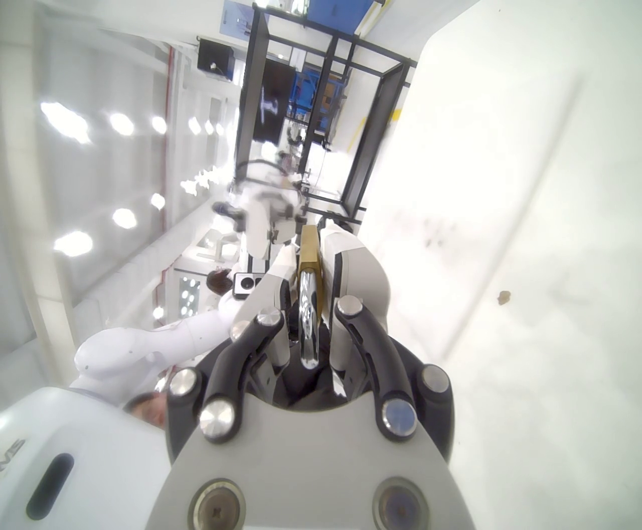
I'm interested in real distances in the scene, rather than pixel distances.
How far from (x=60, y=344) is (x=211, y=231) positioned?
322.6cm

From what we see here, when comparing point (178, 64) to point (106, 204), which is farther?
point (178, 64)

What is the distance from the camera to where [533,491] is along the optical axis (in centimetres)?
15.1

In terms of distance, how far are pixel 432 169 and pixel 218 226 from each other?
18.850ft

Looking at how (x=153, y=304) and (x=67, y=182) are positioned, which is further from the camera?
(x=153, y=304)

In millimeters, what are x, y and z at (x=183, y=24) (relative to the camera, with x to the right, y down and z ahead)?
(-1708, -2968, 2838)

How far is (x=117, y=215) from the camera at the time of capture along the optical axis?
3696mm

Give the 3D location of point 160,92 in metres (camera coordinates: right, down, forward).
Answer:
(-2.607, -2.740, 3.819)

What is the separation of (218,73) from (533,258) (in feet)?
14.883

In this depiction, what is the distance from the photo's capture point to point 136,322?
4.204 meters

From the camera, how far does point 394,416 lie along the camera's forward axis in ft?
0.190

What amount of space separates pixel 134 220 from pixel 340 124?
3759mm

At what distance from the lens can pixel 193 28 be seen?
9.490 feet

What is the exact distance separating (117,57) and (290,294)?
4701 millimetres

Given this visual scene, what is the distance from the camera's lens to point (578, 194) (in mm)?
168

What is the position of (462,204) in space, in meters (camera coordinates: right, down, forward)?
(0.174, -0.064, 0.285)

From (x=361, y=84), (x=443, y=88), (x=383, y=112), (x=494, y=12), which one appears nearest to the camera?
(x=494, y=12)

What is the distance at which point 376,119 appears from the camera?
1.177 meters

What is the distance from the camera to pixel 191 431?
0.199 ft

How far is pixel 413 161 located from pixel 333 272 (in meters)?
0.394

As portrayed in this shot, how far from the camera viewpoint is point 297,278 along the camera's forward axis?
114 millimetres

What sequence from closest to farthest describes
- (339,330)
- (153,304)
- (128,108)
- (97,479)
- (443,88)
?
(339,330)
(97,479)
(443,88)
(128,108)
(153,304)
